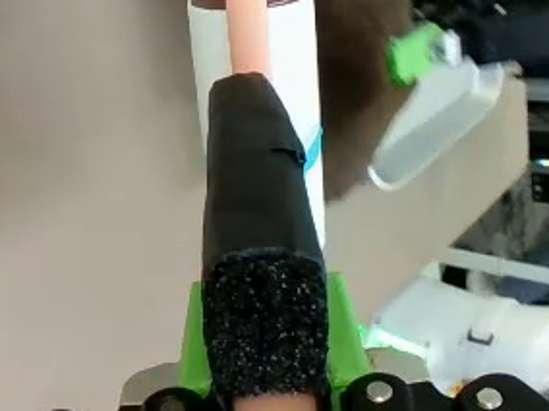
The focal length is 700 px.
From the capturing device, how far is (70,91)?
0.396m

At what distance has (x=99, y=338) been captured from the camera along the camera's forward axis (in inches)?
17.43

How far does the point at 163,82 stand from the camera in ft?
1.476

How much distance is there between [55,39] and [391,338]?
68.2 cm

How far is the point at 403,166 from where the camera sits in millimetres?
655

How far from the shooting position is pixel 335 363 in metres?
0.120

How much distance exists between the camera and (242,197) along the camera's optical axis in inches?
4.84

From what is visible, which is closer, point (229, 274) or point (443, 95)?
point (229, 274)

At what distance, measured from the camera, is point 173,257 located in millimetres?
482

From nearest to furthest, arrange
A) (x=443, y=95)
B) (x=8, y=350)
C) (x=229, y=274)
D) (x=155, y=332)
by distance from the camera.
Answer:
(x=229, y=274) < (x=8, y=350) < (x=155, y=332) < (x=443, y=95)

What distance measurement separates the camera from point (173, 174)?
46.9 centimetres

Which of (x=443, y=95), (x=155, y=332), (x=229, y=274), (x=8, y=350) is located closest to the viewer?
(x=229, y=274)

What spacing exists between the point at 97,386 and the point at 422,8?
31.6 cm

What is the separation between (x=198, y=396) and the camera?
0.367 feet

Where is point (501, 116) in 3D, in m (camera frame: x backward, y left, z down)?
(-0.886, -0.301, -0.114)

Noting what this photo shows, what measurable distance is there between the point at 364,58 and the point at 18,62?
0.191 m

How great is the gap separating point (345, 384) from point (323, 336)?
0.010 m

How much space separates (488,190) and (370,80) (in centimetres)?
56.2

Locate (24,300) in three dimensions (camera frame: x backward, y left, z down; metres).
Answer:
(-0.395, 0.148, 0.058)

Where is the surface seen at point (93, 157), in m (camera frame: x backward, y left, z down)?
(-0.417, 0.111, -0.029)

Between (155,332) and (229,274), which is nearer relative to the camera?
(229,274)

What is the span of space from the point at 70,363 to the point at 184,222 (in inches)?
4.97
